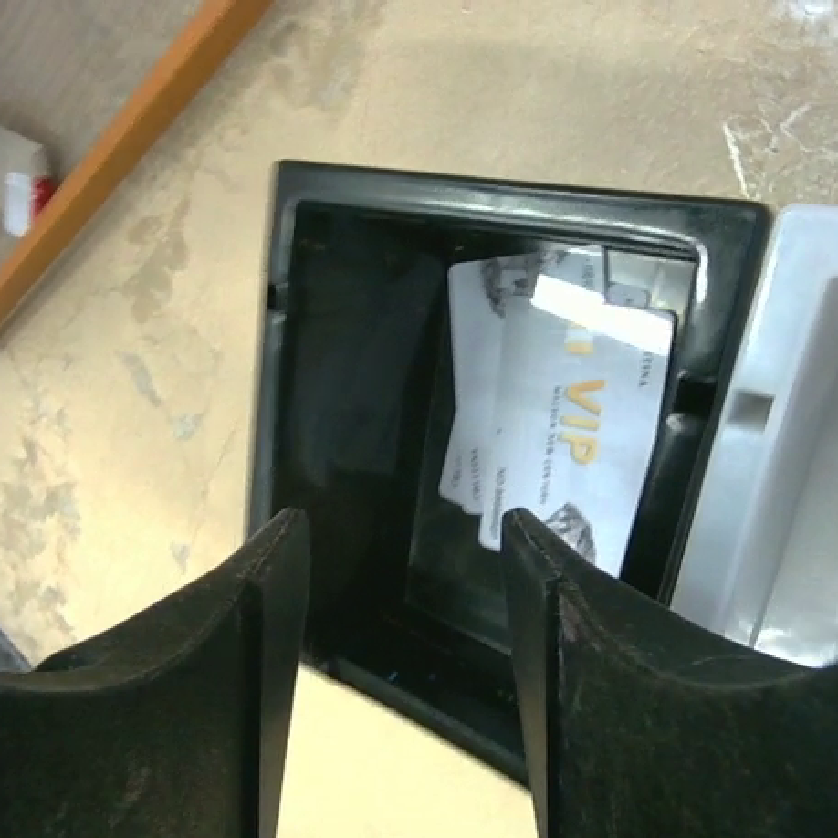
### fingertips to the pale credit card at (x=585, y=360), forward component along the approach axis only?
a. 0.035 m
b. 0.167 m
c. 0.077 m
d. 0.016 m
c

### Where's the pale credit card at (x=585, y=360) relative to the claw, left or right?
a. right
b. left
a

